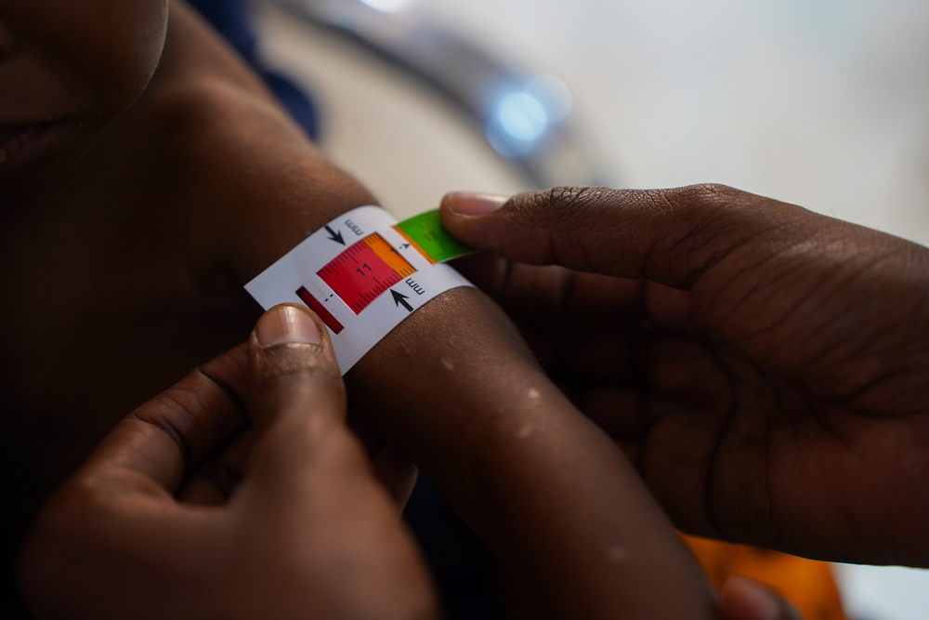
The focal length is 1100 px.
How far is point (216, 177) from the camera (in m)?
0.28
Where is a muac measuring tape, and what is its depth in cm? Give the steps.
Pixel: (364, 275)
Endpoints: (260, 303), (468, 247)
Apparent size = sqrt((468 - 260)^2 + (303 - 247)^2) = 215 px
Physical size: about 5.0 cm
Distance = focal length * physical size / apparent size = 1100 * 5.0 / 215 = 25.6 cm
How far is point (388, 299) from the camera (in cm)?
25.1
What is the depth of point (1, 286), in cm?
29.5
